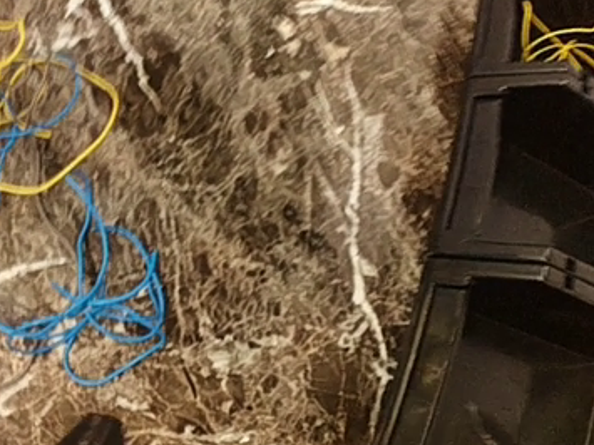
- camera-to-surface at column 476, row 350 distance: 32.3 cm
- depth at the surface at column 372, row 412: 29.9 cm
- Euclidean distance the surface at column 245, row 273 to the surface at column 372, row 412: 10.2 cm
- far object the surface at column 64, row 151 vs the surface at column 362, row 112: the surface at column 362, row 112
